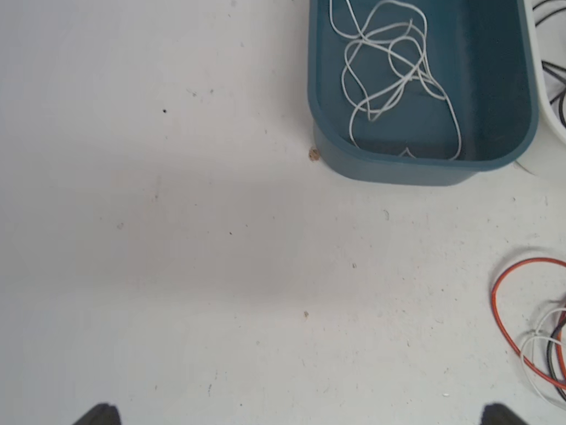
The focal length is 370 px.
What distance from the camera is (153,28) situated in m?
0.339

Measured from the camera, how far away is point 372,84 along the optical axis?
33.0 cm

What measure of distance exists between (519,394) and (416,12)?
322 mm

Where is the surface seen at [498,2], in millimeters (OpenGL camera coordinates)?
(178, 163, -301)

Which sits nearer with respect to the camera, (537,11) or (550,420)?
(550,420)

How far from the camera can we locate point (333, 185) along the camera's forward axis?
1.008ft

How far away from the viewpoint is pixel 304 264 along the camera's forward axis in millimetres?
286

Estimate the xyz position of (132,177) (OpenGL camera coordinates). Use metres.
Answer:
(-0.120, 0.025, -0.296)

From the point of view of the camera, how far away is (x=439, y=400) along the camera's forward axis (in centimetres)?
26.5

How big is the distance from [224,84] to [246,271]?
15.8 cm

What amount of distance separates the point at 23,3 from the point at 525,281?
49.1 centimetres

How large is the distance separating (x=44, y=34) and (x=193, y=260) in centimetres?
23.9

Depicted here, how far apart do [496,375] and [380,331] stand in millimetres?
91

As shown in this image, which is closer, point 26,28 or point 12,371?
point 12,371

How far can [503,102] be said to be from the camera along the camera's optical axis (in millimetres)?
285

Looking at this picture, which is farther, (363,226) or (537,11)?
(537,11)

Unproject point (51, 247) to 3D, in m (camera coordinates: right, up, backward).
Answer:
(-0.173, -0.025, -0.276)

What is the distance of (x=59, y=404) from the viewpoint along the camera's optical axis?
0.809 ft

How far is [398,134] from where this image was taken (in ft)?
1.046

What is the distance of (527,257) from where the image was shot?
30.1cm

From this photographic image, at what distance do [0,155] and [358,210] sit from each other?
11.46 inches
